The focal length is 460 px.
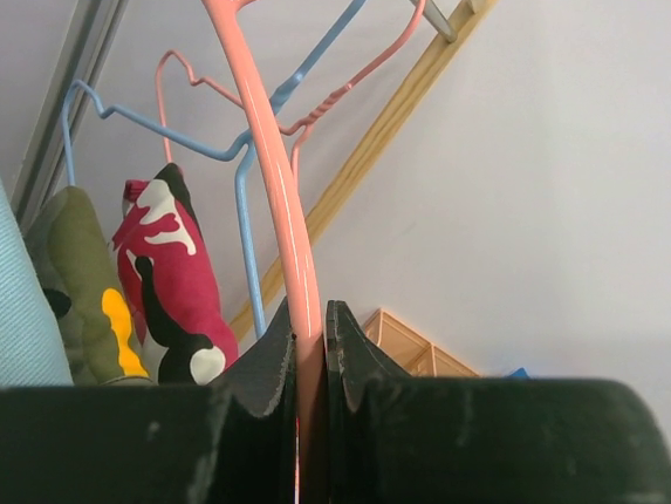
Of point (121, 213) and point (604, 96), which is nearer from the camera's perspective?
point (604, 96)

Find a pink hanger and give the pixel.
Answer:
(287, 208)

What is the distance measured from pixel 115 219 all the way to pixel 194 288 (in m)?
0.32

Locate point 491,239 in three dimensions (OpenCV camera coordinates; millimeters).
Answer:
(178, -14, 527)

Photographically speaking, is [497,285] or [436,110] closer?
[436,110]

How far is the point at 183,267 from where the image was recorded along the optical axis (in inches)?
12.38

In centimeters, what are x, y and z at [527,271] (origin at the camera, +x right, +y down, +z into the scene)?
(22.4, 2.3, 53.8)

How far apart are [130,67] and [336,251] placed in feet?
1.00

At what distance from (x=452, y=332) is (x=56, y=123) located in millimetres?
523

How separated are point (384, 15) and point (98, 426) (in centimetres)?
47.4

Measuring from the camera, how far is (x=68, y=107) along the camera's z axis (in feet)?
1.60

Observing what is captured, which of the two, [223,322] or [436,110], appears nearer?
[223,322]

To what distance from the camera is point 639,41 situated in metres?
0.43

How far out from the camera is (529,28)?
43.7cm

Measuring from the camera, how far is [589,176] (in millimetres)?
487

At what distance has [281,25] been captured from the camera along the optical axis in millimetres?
457

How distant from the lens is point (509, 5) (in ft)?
1.41

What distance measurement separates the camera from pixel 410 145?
494 millimetres
